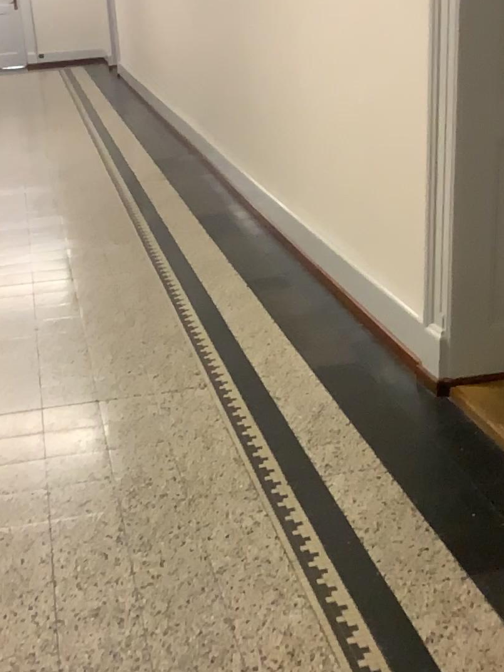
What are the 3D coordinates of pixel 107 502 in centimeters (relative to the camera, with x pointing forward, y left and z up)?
(289, 42, -49)

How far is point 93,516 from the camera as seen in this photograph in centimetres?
282

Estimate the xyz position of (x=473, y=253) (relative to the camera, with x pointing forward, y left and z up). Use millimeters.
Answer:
(3261, -720, 265)

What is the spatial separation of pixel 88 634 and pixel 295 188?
3.12 metres

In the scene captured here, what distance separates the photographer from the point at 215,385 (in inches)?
145

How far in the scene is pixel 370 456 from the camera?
10.1ft

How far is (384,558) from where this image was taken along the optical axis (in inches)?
100.0

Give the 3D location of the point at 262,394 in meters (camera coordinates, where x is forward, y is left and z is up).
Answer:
(3.57, -0.04, -0.21)

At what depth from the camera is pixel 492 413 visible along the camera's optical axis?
3.27 meters

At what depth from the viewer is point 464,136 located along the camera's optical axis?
3.10m

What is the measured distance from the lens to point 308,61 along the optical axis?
4.44m

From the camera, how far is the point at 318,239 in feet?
15.6

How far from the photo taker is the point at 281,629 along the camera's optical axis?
2.29m

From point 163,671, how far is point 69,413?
4.86 feet
